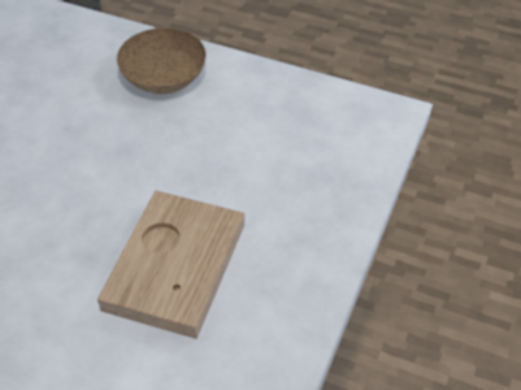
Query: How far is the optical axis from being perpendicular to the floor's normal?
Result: Approximately 50 deg
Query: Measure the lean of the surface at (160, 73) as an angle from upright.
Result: Approximately 90 deg
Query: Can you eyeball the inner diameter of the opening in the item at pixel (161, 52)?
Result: Approximately 108 mm
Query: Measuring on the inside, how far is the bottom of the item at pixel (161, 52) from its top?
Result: Approximately 23 mm
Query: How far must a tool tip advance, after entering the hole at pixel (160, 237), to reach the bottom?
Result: Approximately 9 mm
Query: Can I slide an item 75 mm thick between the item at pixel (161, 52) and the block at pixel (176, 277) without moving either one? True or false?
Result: True
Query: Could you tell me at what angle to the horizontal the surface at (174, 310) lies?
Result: Approximately 0 deg
